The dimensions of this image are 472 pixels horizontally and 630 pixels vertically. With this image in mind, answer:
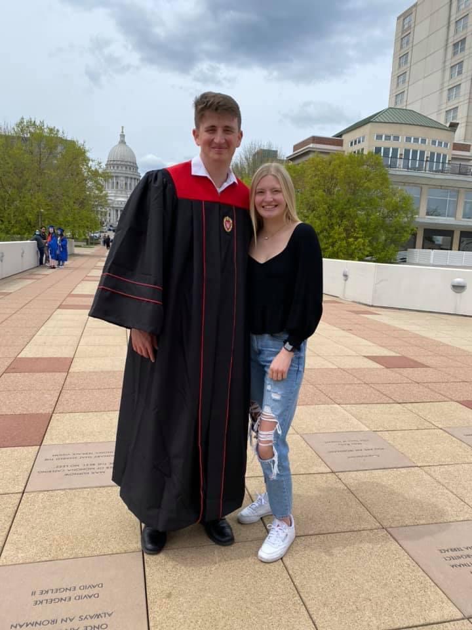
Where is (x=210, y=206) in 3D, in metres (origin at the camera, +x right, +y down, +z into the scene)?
(-0.13, -0.53, 2.34)

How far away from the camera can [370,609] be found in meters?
2.12

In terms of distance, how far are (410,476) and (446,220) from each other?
50990 mm

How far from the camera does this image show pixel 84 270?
70.8 feet

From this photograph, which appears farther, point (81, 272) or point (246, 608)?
point (81, 272)

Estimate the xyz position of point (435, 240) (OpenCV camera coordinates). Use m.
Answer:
(21.39, -7.97, 51.31)

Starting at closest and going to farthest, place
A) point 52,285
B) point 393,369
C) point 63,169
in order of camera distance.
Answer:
point 393,369 → point 52,285 → point 63,169

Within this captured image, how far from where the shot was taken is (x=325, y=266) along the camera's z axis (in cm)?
1523

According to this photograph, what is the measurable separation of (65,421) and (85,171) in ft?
115

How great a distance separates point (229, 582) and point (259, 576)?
155mm

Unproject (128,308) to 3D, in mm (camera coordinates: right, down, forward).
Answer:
(-504, -29, 2250)

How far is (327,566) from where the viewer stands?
2.42 metres

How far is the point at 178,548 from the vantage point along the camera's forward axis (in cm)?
253

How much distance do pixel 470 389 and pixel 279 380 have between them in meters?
4.22

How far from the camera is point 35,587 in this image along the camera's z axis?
85.4 inches

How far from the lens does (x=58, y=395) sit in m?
4.80

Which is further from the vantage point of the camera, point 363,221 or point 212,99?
point 363,221

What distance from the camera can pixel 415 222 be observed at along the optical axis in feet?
159

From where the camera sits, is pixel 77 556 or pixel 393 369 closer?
pixel 77 556

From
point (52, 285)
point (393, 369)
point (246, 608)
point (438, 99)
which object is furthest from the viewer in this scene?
point (438, 99)

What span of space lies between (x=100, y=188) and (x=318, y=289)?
37.4 meters

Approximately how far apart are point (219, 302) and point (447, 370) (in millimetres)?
5154

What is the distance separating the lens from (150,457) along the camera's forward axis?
92.6 inches
